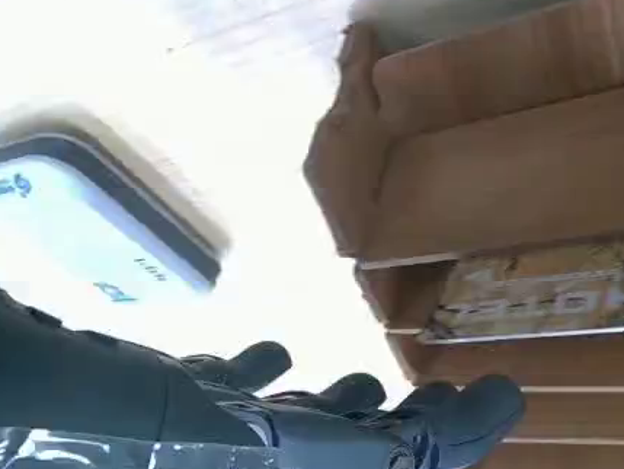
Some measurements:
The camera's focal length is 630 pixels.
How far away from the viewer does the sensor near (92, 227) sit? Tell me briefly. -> 0.333 m.
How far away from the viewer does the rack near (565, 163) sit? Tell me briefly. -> Roughly 0.168 m from the viewpoint.
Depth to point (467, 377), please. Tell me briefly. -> It's about 0.201 m away.
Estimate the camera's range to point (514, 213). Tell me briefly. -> The depth is 0.168 m.
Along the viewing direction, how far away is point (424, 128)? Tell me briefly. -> 0.211 m from the camera.
